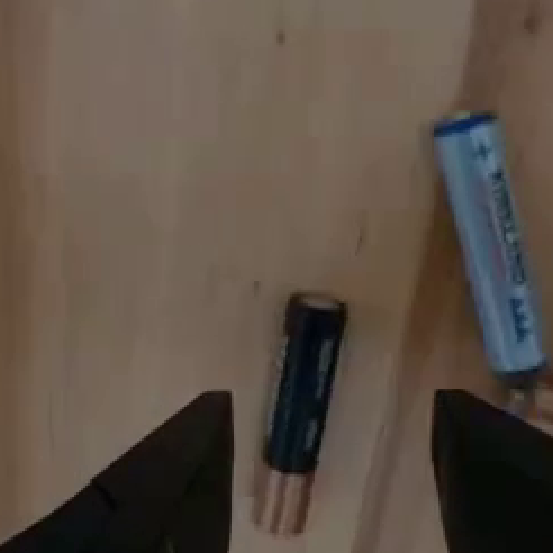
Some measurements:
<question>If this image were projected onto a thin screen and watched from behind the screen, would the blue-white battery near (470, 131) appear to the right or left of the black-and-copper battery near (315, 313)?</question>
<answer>left</answer>
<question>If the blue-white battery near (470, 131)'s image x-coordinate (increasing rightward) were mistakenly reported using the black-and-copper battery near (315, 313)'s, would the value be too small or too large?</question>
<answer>too small</answer>
